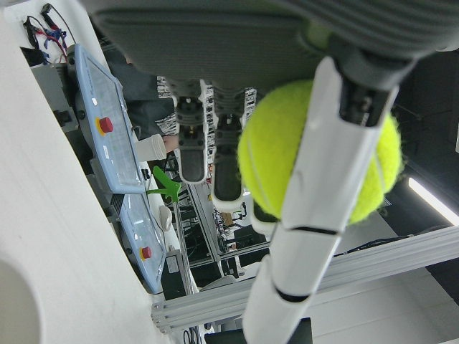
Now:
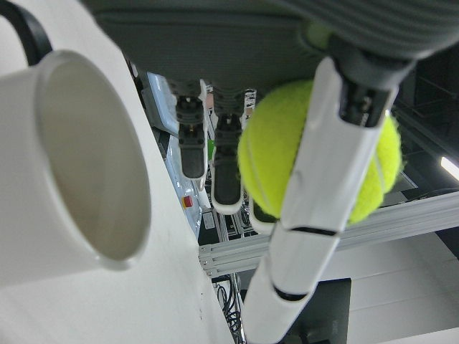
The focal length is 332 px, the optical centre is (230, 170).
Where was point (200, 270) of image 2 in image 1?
[152, 329]
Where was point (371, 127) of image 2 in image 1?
on the gripper
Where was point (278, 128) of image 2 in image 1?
moved
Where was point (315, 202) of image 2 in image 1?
moved
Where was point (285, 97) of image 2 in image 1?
moved
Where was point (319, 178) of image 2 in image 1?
moved
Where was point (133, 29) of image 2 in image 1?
on the gripper
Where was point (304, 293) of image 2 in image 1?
on the gripper
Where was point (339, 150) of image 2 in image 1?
moved
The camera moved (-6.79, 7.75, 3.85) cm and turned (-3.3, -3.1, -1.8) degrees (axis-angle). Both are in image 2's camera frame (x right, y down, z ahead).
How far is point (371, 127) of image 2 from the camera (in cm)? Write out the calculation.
In image 1: it moves with the camera, so can't triangulate
Estimated depth ≈ 7.3 cm
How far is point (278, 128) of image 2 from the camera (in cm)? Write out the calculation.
In image 1: it moved, so can't triangulate
Estimated depth ≈ 9.3 cm
